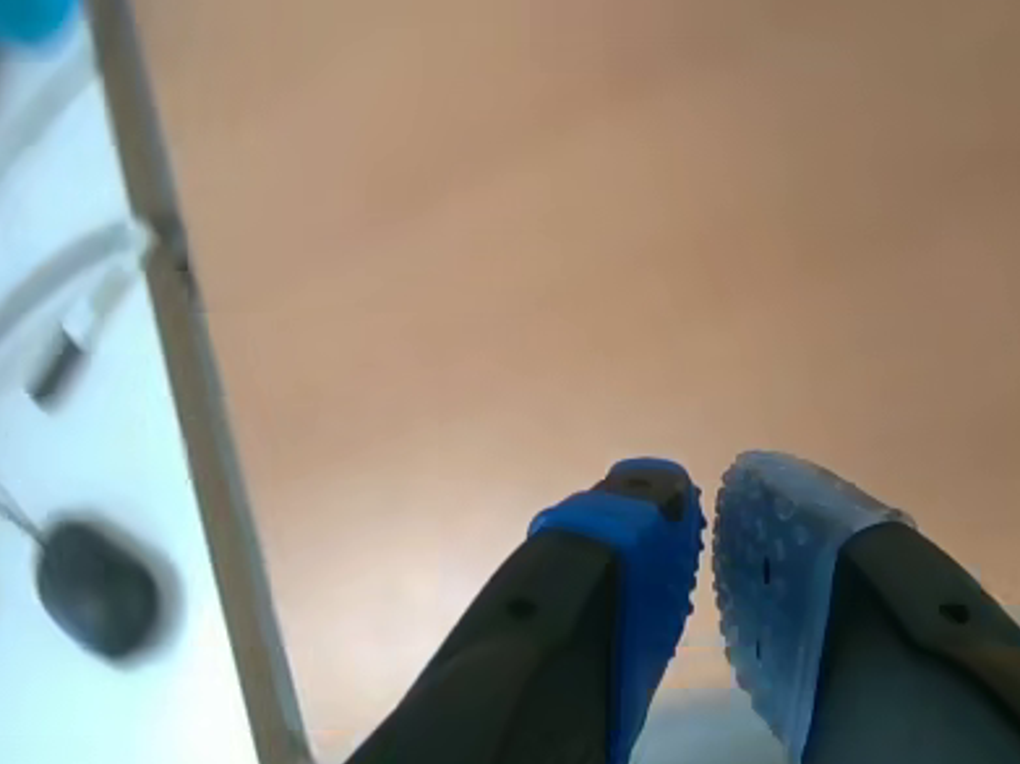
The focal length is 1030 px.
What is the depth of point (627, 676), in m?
0.111
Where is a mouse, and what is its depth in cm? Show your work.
Pixel: (97, 587)
Opposite edges: (60, 625), (135, 550)
Apparent size = sqrt((135 - 60)^2 + (625 - 550)^2) = 106 px
Actual size: about 6.0 cm
Distance from the camera = focal length * actual size / apparent size = 1030 * 6.0 / 106 = 58.3 cm
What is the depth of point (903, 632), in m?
0.088
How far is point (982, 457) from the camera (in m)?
0.401
